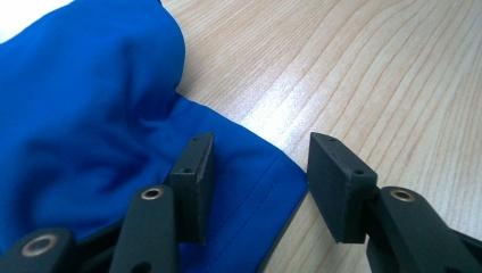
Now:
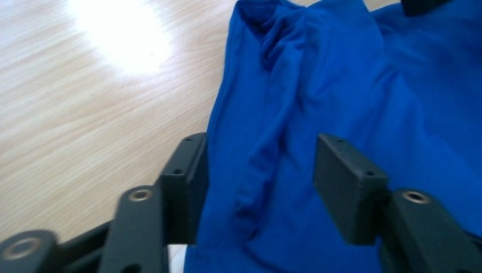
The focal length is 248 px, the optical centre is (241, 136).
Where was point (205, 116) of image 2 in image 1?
out of view
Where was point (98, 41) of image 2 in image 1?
out of view
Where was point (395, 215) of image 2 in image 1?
on the gripper
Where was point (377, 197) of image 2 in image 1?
on the gripper
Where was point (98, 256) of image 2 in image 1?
on the gripper
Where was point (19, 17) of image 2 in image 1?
out of view
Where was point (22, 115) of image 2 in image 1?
out of view
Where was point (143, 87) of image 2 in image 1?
out of view
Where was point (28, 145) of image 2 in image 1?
out of view
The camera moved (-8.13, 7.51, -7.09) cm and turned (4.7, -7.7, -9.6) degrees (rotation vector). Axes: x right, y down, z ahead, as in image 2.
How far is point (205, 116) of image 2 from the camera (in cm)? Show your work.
Same point in image 1: out of view, so can't triangulate
Depth by eye: about 17.2 cm
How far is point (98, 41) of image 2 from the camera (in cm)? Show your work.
Same point in image 1: out of view, so can't triangulate
Depth by eye: about 22.9 cm
